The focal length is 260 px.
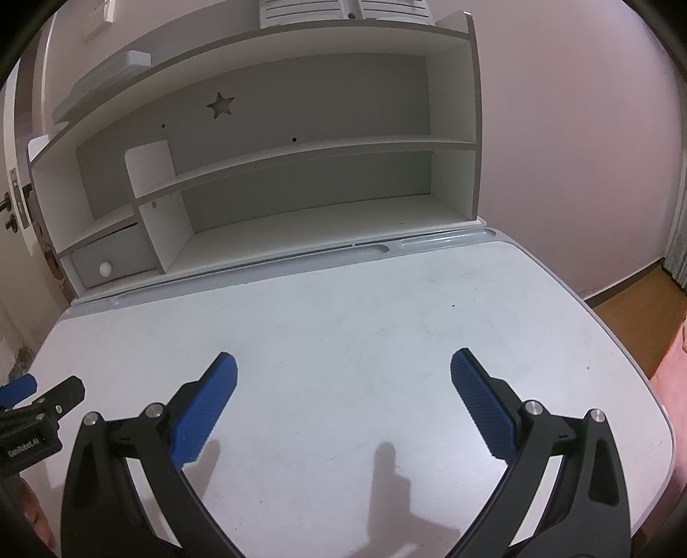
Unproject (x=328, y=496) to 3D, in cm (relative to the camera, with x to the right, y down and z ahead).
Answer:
(-0.9, 15.2, 14.9)

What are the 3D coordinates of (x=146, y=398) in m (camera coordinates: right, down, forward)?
(-0.215, 0.123, 0.215)

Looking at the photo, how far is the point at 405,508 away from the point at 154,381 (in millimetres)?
286

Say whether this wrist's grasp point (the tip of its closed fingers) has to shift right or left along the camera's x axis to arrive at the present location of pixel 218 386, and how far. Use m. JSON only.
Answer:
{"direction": "left", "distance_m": 0.051}

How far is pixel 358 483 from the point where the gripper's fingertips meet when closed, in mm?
111

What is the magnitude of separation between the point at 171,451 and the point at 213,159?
0.468 meters

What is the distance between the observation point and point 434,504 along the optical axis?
0.434 feet

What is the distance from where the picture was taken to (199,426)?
0.074 metres

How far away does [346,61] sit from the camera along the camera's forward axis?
1.055 ft

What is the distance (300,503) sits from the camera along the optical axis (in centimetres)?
14.5

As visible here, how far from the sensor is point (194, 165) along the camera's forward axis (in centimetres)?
38.8

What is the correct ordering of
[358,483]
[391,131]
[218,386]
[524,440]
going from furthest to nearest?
[391,131] > [358,483] > [218,386] > [524,440]

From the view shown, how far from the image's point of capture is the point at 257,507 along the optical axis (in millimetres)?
141

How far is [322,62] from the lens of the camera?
0.318 meters

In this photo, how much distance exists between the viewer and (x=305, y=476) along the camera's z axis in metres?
0.163

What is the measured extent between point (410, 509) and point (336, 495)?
0.181 ft

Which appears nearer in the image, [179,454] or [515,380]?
[179,454]

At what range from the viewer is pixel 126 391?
22.1cm

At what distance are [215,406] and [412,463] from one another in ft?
0.502

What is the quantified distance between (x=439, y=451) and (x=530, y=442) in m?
0.144

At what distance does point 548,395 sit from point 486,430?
0.599ft

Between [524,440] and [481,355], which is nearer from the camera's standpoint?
[524,440]

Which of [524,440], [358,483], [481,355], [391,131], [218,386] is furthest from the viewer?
[391,131]

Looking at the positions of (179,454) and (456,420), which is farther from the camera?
(456,420)

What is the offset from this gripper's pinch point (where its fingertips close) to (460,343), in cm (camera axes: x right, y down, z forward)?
(12.2, 2.0, 11.8)

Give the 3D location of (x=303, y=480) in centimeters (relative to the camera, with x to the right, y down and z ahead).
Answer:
(-2.8, 14.7, 16.0)

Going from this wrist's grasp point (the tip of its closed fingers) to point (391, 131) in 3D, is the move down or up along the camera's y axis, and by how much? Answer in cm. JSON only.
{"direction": "up", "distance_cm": 31.7}
